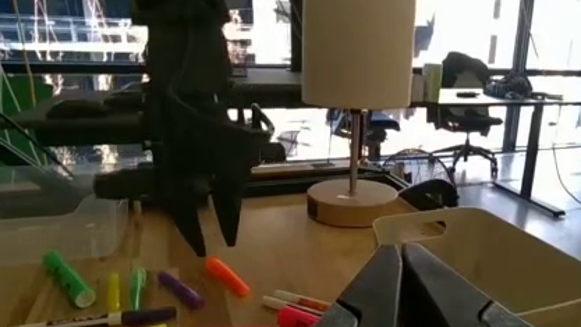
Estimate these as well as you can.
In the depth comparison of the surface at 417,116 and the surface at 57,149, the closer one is the surface at 57,149.
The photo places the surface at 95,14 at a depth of 130 in.
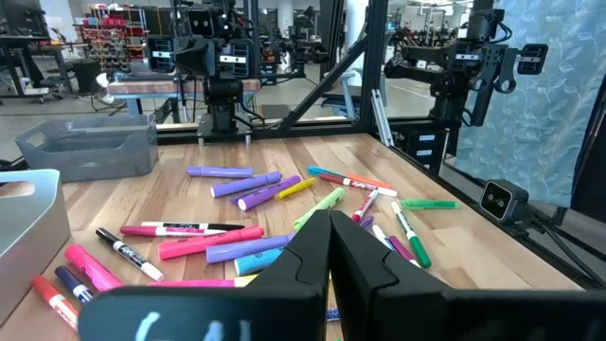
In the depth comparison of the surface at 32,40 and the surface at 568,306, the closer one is the surface at 568,306.
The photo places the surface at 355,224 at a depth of 4 in.
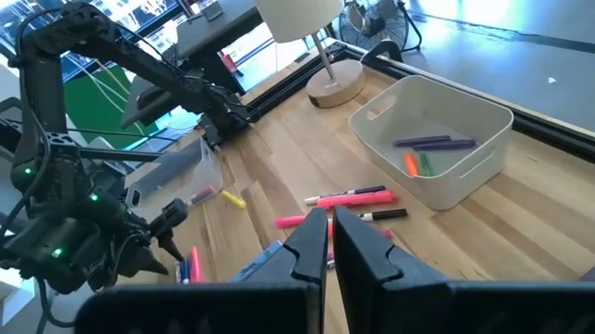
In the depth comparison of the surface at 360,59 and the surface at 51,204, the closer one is the surface at 51,204.
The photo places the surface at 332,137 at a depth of 24 in.
